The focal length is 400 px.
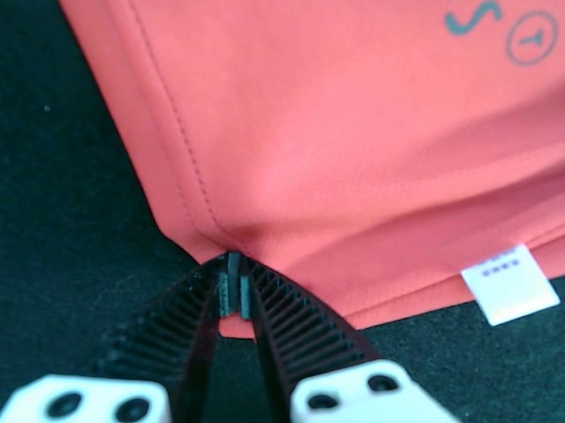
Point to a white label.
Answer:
[511, 284]

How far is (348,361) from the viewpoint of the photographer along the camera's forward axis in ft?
0.272

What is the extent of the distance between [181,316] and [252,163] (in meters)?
0.046

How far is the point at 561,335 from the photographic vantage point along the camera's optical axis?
6.29 inches

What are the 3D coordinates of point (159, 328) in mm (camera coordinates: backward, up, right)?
(-89, -26, -27)

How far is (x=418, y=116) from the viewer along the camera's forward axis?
0.119m

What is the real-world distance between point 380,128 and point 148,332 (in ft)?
0.274

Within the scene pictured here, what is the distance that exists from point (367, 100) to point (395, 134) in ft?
0.044

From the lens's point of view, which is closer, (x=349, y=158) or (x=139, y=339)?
(x=139, y=339)

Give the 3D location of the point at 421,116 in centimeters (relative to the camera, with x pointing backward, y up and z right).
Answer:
(-11.9, 2.8, 4.2)

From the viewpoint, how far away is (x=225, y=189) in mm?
117

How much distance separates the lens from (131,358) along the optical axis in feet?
0.264

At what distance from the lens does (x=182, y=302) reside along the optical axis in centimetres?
9.8

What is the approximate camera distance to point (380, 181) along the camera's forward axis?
0.122 metres

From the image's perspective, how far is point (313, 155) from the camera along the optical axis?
0.117 meters

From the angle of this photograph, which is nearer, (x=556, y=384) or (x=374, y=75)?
(x=374, y=75)

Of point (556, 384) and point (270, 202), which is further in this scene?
point (556, 384)

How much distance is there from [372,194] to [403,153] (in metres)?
0.015
